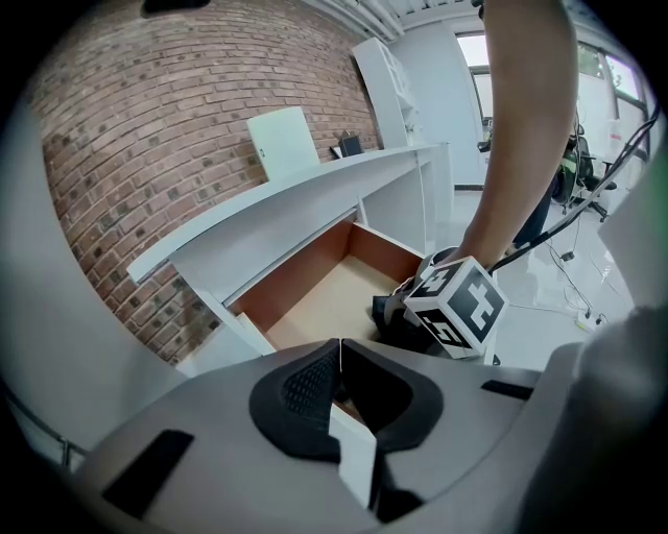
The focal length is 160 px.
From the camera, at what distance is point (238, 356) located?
1.678 ft

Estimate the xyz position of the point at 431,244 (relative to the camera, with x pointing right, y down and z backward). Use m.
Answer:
(0.727, -0.160, -1.097)

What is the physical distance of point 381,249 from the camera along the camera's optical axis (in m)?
0.327

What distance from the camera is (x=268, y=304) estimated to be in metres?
0.249

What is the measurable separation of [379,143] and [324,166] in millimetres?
1662

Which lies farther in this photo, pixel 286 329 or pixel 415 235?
pixel 415 235

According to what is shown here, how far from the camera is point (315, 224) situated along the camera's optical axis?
0.801 ft

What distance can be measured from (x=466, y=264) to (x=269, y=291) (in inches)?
10.15

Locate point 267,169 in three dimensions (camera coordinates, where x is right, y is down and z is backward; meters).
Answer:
(-0.284, -0.398, -0.564)

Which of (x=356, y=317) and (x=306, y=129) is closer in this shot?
(x=356, y=317)

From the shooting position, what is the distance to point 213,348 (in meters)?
0.525

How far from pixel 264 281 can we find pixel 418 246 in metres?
0.871

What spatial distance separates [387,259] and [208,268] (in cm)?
31.3

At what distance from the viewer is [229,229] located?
14.6 cm

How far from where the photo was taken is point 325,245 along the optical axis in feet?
0.977

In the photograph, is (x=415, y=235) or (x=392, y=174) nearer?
(x=392, y=174)

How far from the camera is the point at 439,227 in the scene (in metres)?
1.355

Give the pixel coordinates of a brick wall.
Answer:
(156, 137)
